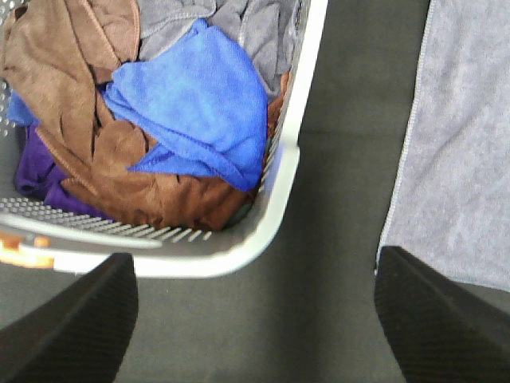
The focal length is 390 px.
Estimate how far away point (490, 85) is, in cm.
41.3
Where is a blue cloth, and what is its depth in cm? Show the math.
Location: (195, 104)
Edge pixels: (108, 83), (266, 113)
Apparent span = √((266 − 108)² + (113 − 83)²) = 161 px
Actual span ≈ 15.6 cm
Distance = focal length × actual span / apparent span = 390 × 15.6 / 161 = 37.8 cm
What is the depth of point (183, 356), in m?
0.393
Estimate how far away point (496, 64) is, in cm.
41.5
